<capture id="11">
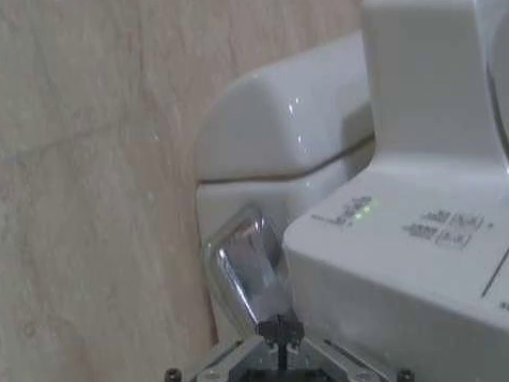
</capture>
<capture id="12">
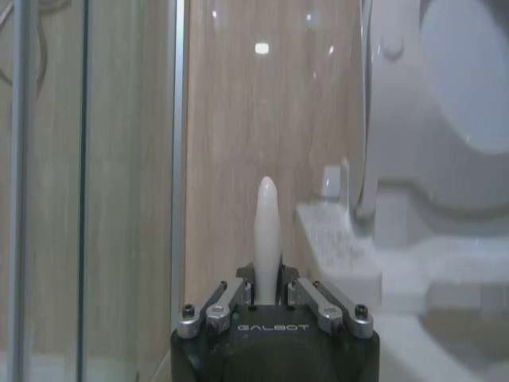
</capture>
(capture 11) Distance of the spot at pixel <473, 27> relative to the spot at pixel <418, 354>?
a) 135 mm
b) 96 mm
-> a) 135 mm
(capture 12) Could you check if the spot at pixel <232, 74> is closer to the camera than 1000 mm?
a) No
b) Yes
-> b) Yes
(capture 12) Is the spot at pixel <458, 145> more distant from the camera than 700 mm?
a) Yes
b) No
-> b) No
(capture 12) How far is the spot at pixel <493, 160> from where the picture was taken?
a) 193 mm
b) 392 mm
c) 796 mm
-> b) 392 mm
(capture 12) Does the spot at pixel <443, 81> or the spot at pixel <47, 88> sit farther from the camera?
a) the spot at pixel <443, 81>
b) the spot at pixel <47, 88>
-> b) the spot at pixel <47, 88>
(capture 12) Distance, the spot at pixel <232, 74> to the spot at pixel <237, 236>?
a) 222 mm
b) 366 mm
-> b) 366 mm
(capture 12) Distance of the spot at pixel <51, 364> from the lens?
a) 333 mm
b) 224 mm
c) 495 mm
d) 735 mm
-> d) 735 mm
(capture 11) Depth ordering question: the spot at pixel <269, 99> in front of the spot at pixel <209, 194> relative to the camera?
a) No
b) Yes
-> b) Yes
